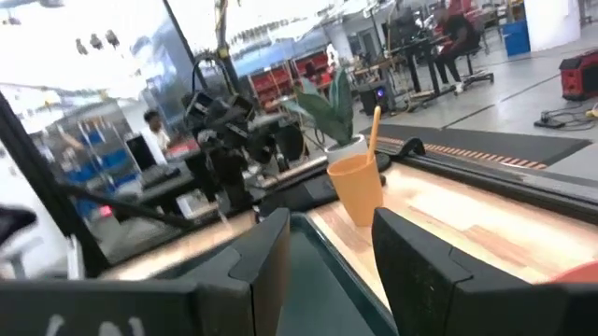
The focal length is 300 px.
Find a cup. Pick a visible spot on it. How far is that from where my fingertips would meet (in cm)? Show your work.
Where the fingertips would meet: pixel (331, 219), depth ≈ 10.9 cm
Cup: pixel (353, 174), depth ≈ 47.8 cm
Ahead = object depth − fingertip depth = 47.8 − 10.9 = 36.9 cm
Right of the fingertips ≈ 7.1 cm
Down from the fingertips ≈ -1.0 cm
Total distance = √(ahead² + right² + down²) = √(36.9² + 7.1² + (-1.0)²) = 37.6 cm
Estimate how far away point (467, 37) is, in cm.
547.4
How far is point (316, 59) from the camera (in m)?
5.408
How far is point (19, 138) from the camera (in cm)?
60.2
